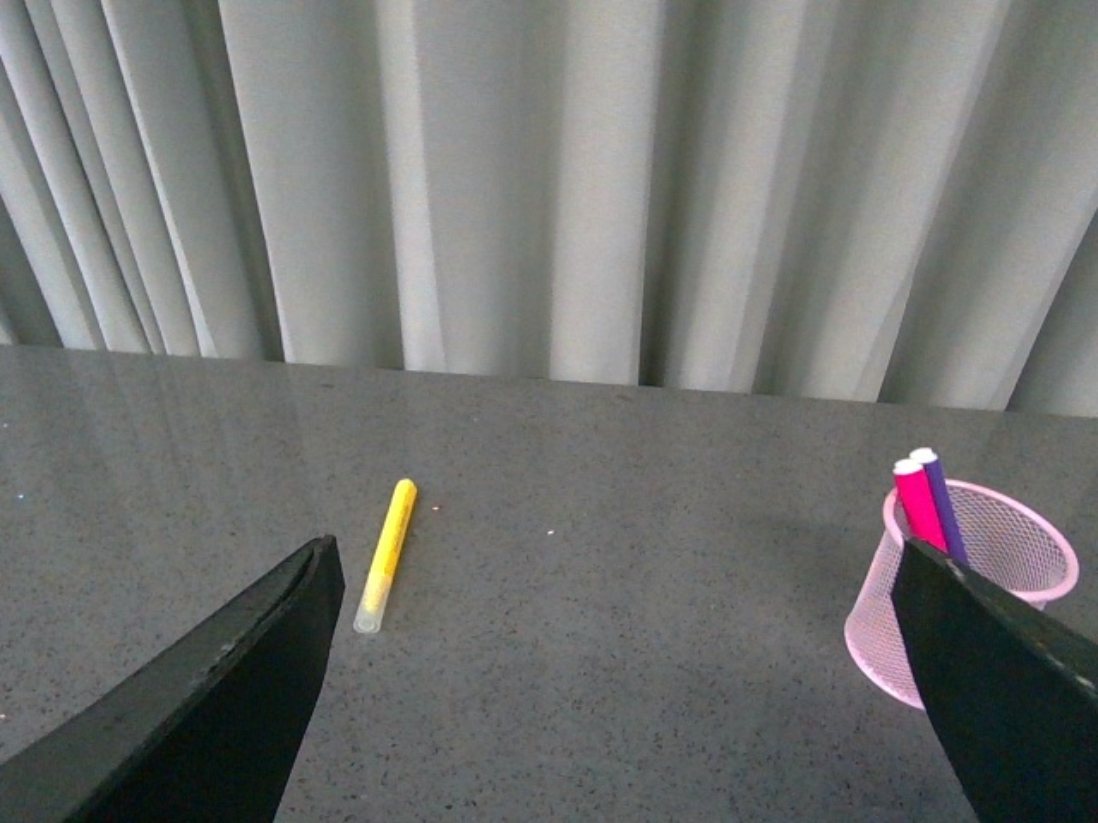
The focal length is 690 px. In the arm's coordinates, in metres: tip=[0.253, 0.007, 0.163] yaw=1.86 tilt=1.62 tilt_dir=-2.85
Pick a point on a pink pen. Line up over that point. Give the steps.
Pink pen: at (913, 487)
Going straight down, the gripper lands: below the picture
Offset right in the picture ≈ 0.171 m
Offset up in the picture ≈ 0.196 m
Picture right, in the arm's axes = (cos(yaw), sin(yaw)) = (cos(1.86), sin(1.86)) = (-0.285, 0.958)
Picture up, in the arm's axes = (-sin(yaw), cos(yaw)) = (-0.958, -0.285)
Move = offset right · picture right + offset up · picture up = 0.171 · (-0.285, 0.958) + 0.196 · (-0.958, -0.285) = (-0.237, 0.108) m
New position = tip + move = (0.253, 0.007) + (-0.237, 0.108) = (0.016, 0.115) m
Length of the move = √((-0.237)² + 0.108²) = 0.260 m
Already lined up (within 0.02 m)? 0.260 ≥ 0.02, so no
